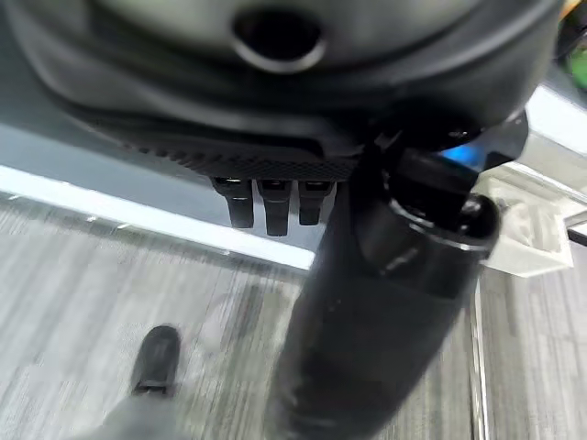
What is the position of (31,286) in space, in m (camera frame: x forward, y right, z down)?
(0.554, -0.541, 0.105)

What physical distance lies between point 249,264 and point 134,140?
633 millimetres

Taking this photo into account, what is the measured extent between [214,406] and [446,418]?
0.544m

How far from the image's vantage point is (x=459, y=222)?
0.062 metres

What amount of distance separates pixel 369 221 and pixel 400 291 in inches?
0.65

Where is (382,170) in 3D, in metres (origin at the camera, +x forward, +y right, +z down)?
(0.062, 0.017, -0.014)

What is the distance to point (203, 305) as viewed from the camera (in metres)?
0.620

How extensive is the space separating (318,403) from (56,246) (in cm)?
72.4

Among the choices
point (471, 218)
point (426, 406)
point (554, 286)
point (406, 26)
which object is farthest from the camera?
point (554, 286)

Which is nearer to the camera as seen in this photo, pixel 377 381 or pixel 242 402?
pixel 377 381

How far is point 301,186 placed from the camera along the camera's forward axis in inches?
4.62

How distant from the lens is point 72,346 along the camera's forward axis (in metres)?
0.538

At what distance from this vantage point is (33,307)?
54.3 centimetres

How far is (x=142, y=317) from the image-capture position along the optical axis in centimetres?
58.3

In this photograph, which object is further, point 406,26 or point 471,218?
point 471,218

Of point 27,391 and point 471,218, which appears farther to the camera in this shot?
point 27,391

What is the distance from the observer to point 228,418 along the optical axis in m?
0.561

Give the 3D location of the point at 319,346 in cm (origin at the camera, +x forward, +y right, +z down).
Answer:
(8.0, 0.4, 3.2)

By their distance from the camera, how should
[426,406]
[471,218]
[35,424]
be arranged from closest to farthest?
1. [471,218]
2. [35,424]
3. [426,406]

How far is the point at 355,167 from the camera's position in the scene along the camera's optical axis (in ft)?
0.227

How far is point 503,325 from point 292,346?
37.37 inches

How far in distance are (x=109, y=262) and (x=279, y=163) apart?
26.66 inches

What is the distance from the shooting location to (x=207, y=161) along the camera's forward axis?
0.070m
